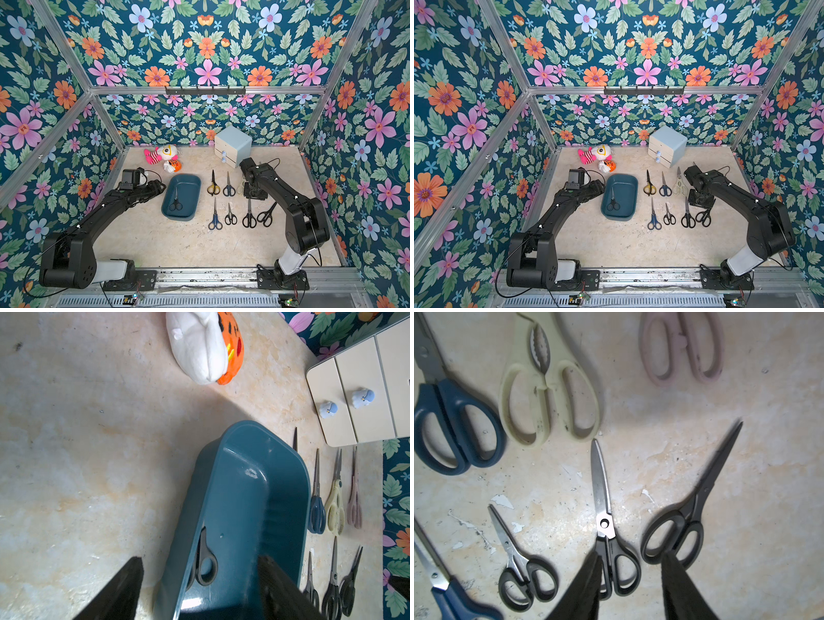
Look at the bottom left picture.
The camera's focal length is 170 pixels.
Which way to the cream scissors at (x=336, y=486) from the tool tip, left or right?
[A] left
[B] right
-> B
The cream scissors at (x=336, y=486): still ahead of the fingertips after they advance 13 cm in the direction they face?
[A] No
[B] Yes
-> B
